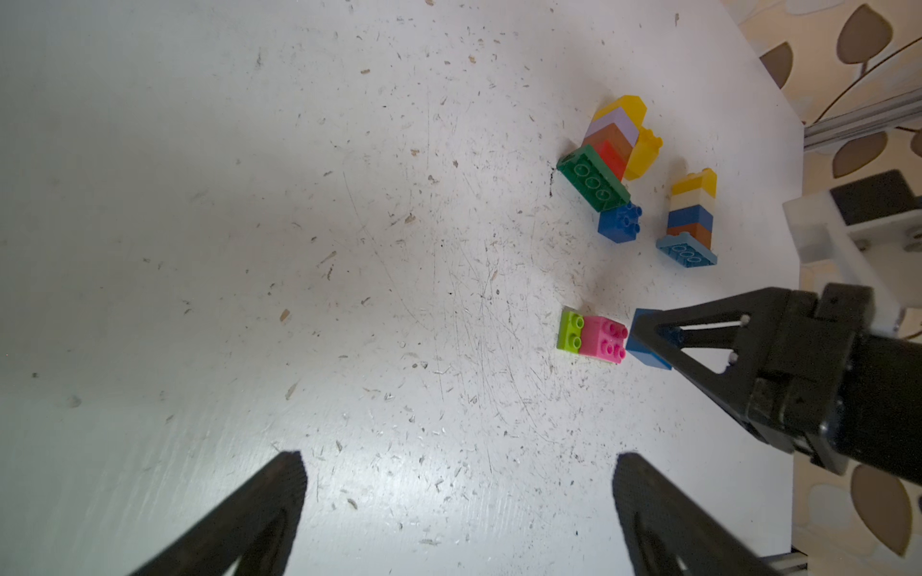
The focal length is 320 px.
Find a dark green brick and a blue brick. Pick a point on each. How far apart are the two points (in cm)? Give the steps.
Dark green brick: at (584, 169), depth ≈ 27.9 cm
Blue brick: at (619, 226), depth ≈ 29.6 cm
Offset in the image plane ≈ 5.9 cm
Depth offset = 29.6 - 27.9 = 1.7 cm
Straight-line distance = √(offset in the image plane² + depth offset²) = √(5.9² + 1.7²) = 6.1 cm
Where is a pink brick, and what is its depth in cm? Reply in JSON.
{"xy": [603, 334], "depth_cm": 27.2}
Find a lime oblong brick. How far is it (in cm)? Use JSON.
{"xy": [571, 320], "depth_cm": 27.5}
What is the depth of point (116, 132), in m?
0.147
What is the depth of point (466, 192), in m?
0.238
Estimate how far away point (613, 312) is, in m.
0.313
